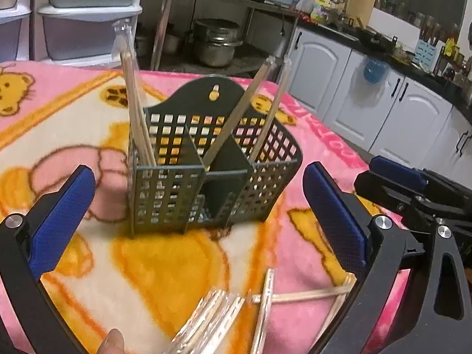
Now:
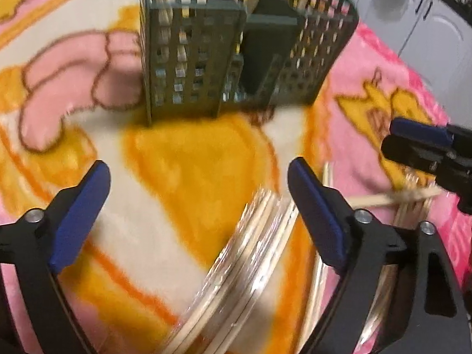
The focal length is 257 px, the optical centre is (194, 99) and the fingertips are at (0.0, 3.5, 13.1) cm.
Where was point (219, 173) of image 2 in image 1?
[183, 275]
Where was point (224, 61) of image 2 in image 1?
[190, 199]
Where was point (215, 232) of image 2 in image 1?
[178, 314]
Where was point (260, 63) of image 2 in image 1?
[218, 196]
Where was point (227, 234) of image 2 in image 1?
[186, 317]
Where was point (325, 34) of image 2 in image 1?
[272, 175]
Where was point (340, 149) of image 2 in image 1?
[286, 256]
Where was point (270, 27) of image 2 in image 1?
[224, 177]
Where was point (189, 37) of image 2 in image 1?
[164, 185]
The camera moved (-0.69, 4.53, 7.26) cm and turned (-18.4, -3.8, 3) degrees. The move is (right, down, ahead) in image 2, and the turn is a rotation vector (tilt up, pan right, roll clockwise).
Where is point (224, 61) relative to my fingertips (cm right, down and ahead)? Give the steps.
Same point in image 1: (190, 199)
Lens distortion: too large to triangulate
Depth by eye ≈ 18.6 cm
Right of the camera = (x - centre x) · depth / focal length = (224 - 194) · 18.6 / 257 = 2.2 cm
Down from the camera = (y - centre y) · depth / focal length = (61 - 99) · 18.6 / 257 = -2.8 cm
From the fingertips = (right, down, depth) - fingertips = (2.2, -2.8, 18.6) - (0.0, 3.5, 13.1) = (2.2, -6.3, 5.5) cm
Between the fingers? no
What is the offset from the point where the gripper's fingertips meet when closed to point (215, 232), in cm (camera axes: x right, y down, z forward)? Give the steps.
Same point in image 1: (178, 314)
Lens distortion: too large to triangulate
Depth by eye ≈ 15.6 cm
Right of the camera ≈ 1.4 cm
Down from the camera ≈ 9.0 cm
From the fingertips = (right, down, depth) - fingertips = (1.4, 9.0, 15.6) - (0.0, 3.5, 13.1) = (1.4, 5.5, 2.5) cm
Between the fingers? no
